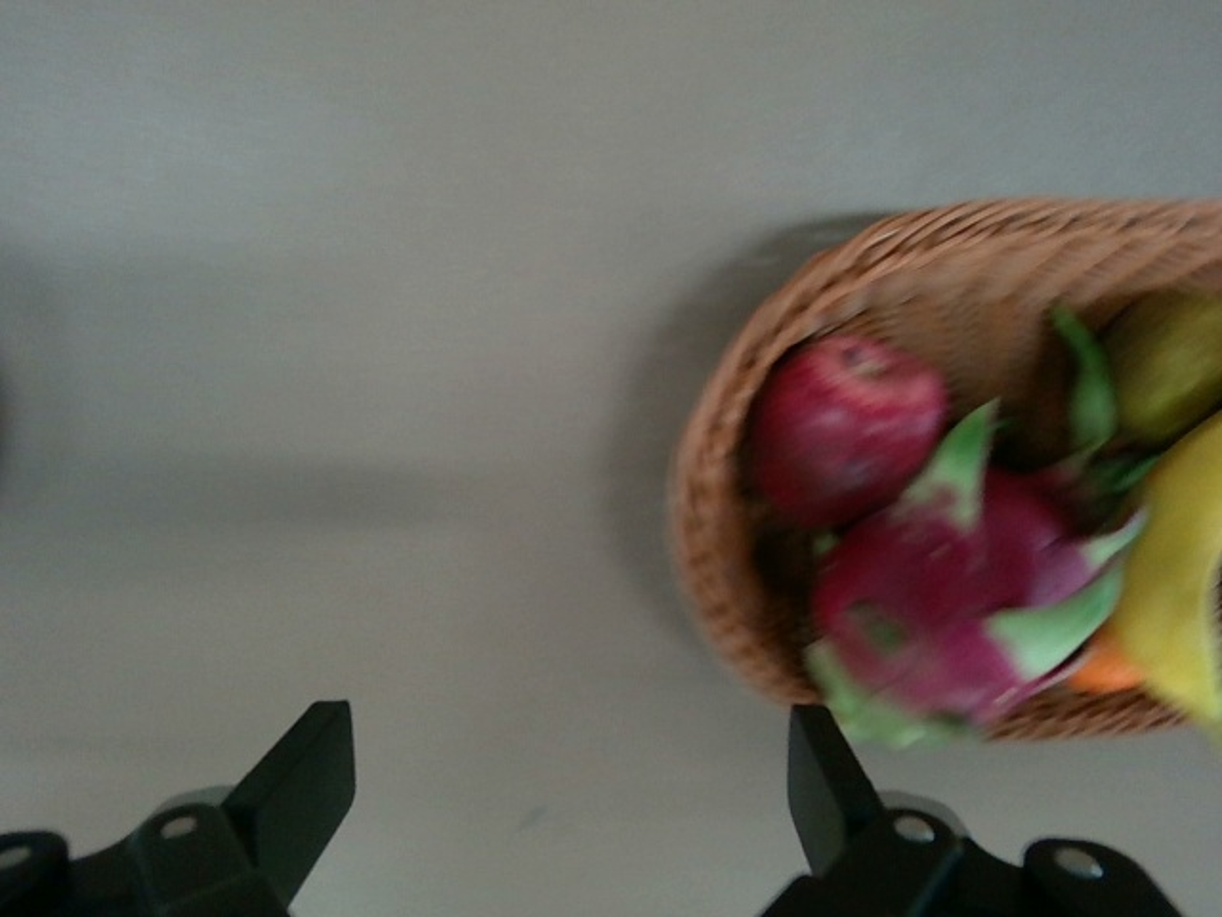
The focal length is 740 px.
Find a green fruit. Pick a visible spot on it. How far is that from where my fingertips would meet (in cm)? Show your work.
Where the fingertips would meet: pixel (570, 746), depth ~ 16.4 cm
Green fruit: pixel (1165, 342), depth ~ 31.0 cm
Forward = object depth - fingertip depth = 31.0 - 16.4 = 14.6 cm
Right of the fingertips ~ 24.3 cm
Down from the fingertips ~ -11.5 cm
Total distance = sqrt(forward**2 + right**2 + down**2) = sqrt(14.6**2 + 24.3**2 + (-11.5)**2) = 30.6 cm
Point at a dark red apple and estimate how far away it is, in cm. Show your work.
Pixel: (846, 421)
Edges: (786, 516), (893, 346)
Size in pixels = sqrt((893 - 786)**2 + (516 - 346)**2) = 201 px
Physical size ~ 8.2 cm
Distance from the camera = focal length * physical size / size in pixels = 740 * 8.2 / 201 = 30.2 cm
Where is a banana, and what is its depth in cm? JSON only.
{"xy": [1165, 619], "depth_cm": 29.6}
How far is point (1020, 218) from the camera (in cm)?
28.1
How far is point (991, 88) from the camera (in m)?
0.324
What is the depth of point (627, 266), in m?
0.336
